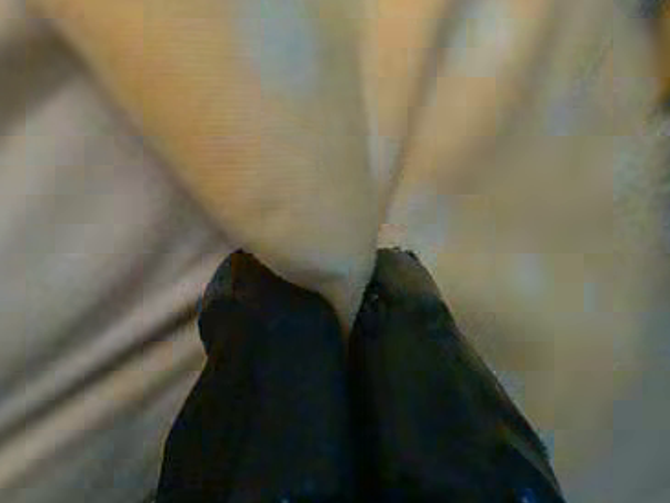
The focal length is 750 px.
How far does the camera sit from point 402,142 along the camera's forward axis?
0.342 ft

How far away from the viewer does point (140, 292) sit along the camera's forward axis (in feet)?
0.311

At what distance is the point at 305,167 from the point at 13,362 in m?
0.045

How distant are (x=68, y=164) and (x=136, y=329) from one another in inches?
0.92

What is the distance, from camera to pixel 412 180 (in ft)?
0.372

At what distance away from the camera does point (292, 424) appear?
6.4 cm

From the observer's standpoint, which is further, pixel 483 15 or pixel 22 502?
pixel 483 15

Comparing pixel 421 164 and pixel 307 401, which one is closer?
pixel 307 401

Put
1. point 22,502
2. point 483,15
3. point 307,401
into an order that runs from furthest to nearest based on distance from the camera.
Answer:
point 483,15 → point 22,502 → point 307,401

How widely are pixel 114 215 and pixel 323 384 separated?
0.038 m

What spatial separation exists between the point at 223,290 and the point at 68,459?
4.3cm

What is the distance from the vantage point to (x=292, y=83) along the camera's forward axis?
7.1cm

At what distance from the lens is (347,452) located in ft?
0.216

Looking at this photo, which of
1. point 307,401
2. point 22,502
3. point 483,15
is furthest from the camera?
point 483,15

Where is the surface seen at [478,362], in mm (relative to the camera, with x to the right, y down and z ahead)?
(13, 10, 73)

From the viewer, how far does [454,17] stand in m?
0.116

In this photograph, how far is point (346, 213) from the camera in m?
0.075

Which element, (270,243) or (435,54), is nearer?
(270,243)

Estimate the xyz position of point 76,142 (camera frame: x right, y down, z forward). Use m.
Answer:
(-0.031, -0.013, 0.087)

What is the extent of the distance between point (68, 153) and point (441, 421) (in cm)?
5.3

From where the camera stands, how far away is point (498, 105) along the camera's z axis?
0.423 ft

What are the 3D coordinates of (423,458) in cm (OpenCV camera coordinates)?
(0.7, 1.7, 6.4)
